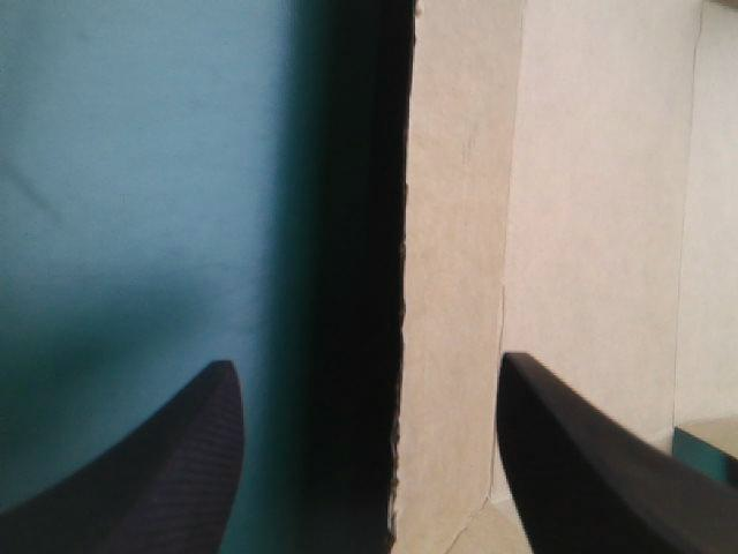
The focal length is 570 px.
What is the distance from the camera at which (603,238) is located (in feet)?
1.00

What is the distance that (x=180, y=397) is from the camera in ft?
0.32

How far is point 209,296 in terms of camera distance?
16.7 centimetres

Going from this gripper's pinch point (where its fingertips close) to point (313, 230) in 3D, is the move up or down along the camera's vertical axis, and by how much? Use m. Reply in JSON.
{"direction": "up", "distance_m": 0.038}

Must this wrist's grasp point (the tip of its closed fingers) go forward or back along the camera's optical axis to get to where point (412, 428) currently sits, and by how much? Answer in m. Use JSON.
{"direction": "forward", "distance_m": 0.055}

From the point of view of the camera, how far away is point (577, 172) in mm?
287

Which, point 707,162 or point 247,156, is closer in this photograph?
point 247,156

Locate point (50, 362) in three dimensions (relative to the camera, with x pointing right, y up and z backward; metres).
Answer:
(-0.077, -0.028, -0.142)

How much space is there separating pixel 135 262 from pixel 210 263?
2.1 centimetres

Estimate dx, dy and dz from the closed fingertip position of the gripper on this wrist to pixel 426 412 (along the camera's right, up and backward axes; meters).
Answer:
(0.018, -0.021, -0.064)

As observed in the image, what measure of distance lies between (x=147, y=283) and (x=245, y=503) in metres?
0.07

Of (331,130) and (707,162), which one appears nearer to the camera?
(331,130)

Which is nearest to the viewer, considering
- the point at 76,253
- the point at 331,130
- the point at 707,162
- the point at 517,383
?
the point at 517,383

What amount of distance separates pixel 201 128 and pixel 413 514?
133mm

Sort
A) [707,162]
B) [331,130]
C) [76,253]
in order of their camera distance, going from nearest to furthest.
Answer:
1. [76,253]
2. [331,130]
3. [707,162]

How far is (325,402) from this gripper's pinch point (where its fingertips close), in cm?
7.8

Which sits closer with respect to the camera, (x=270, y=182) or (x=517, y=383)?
(x=517, y=383)

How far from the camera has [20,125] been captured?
0.14 m

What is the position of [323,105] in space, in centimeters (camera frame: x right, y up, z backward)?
(-1.4, 4.7, -18.9)

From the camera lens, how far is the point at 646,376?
0.34 metres

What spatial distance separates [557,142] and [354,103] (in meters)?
0.12

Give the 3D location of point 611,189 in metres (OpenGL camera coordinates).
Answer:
(0.133, 0.032, -0.308)

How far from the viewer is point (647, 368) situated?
339 mm

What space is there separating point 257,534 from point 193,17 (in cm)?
15.5

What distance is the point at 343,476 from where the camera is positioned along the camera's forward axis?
0.20m

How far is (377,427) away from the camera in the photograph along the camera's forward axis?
0.685 ft

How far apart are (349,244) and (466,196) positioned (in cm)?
4.7
